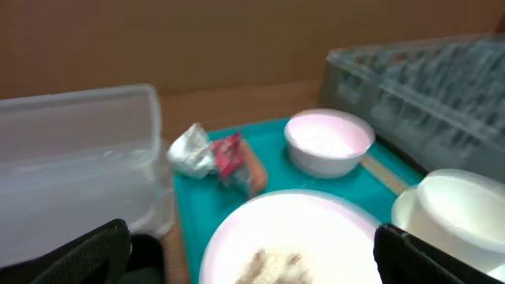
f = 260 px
what is distance of the white cup at (x=450, y=212) to the camera I'd say 24.7 cm.
what is distance of the pale pink bowl at (x=304, y=221) to the camera I'd say 27.6 cm.
what is distance of the white bowl at (x=330, y=137) to the camera I'd say 40.5 cm.
